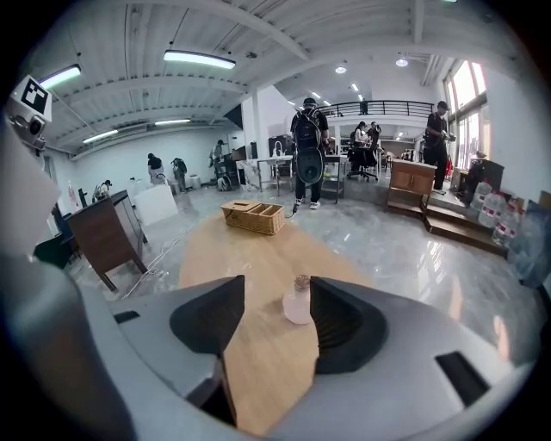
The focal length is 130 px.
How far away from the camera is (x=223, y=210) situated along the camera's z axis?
2.084 ft

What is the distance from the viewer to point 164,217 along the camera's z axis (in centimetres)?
208.2

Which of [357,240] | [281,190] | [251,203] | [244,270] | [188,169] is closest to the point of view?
[244,270]

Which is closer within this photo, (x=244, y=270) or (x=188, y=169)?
(x=244, y=270)

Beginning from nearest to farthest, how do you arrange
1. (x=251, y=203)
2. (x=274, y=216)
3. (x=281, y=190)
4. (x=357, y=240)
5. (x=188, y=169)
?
(x=274, y=216), (x=251, y=203), (x=357, y=240), (x=281, y=190), (x=188, y=169)

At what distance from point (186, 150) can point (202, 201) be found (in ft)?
11.166

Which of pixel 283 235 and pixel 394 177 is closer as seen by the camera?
pixel 283 235

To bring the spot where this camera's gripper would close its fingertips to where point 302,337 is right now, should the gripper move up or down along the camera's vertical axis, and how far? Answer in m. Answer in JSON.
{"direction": "down", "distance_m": 0.178}

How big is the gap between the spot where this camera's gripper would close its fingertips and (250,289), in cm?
25.4

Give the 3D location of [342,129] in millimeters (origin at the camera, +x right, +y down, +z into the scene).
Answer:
(3974, -5393, 6537)

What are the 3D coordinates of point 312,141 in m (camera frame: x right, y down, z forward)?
(0.459, -1.000, 1.530)

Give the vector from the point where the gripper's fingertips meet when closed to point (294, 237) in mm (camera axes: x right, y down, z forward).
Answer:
(79, 25, 412)

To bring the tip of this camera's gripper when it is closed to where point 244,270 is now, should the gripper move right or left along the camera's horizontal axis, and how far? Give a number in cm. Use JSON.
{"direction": "left", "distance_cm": 9.1}

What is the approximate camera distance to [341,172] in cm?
204.2

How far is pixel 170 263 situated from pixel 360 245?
6.011 feet

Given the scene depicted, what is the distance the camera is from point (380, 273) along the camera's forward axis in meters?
0.767

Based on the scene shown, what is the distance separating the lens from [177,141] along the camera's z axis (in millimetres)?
4045

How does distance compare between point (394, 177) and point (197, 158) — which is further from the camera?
point (197, 158)

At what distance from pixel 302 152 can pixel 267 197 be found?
1.276 metres

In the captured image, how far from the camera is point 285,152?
2.924m

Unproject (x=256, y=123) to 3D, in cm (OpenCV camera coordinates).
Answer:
(-53.7, -242.6, 288.7)

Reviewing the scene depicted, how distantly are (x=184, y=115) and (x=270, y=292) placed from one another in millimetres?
5893

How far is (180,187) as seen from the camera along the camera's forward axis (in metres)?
4.100

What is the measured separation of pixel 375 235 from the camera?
1.179m

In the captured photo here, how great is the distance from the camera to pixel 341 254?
1023 mm

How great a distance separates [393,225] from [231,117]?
5621 mm

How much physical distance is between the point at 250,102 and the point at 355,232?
4.574m
